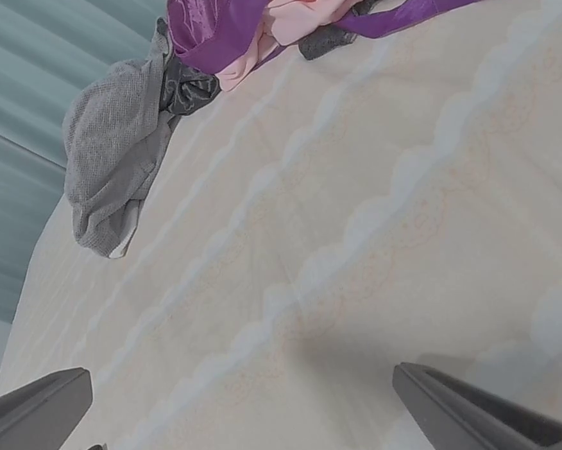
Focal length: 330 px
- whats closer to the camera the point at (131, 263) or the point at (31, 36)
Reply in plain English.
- Of the point at (131, 263) and the point at (31, 36), the camera is closer to the point at (131, 263).
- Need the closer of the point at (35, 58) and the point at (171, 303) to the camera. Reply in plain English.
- In the depth comparison of the point at (35, 58) and the point at (171, 303), the closer one is the point at (171, 303).
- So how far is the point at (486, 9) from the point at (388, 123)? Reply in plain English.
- Taking depth into account, the point at (486, 9) and the point at (388, 123) are 7.7 centimeters apart.
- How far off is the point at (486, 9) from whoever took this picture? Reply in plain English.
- By my estimate, the point at (486, 9) is 13.1 centimeters from the camera.
